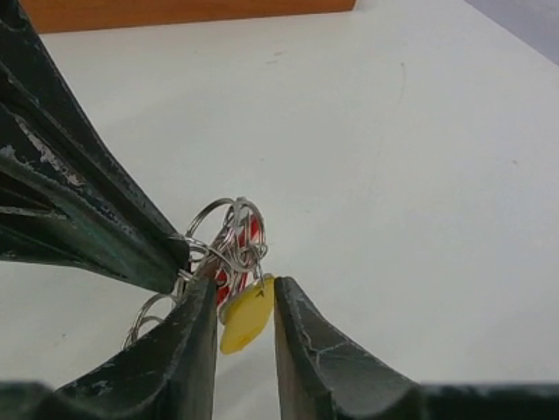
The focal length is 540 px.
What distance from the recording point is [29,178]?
0.12 meters

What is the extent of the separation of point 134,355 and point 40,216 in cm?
6.3

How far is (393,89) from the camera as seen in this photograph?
466 millimetres

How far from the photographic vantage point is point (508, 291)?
0.36 metres

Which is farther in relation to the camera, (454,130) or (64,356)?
(454,130)

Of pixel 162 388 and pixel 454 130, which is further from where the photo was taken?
pixel 454 130

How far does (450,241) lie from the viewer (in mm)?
373

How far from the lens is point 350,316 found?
1.060ft

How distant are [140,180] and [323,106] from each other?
0.16m

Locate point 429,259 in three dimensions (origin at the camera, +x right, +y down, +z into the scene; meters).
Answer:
(0.099, 0.033, 0.360)

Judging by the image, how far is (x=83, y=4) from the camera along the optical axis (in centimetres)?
42.1

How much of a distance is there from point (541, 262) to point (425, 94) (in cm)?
17.2

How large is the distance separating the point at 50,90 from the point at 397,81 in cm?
39.2

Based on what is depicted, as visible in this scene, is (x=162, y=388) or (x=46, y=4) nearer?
(x=162, y=388)

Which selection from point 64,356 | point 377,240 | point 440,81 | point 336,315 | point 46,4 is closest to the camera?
point 64,356

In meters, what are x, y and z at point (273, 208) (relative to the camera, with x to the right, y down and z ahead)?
(-0.005, -0.001, 0.363)

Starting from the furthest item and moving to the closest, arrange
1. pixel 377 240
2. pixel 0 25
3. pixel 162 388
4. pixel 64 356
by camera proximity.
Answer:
pixel 377 240
pixel 64 356
pixel 0 25
pixel 162 388

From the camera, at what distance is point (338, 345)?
9.5 cm

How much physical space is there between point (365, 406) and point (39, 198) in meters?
0.10

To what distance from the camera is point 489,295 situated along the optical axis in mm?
351

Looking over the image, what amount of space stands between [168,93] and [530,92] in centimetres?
32.4

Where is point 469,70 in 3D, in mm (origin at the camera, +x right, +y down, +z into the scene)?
(173, -127, 504)

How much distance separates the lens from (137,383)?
0.07 m
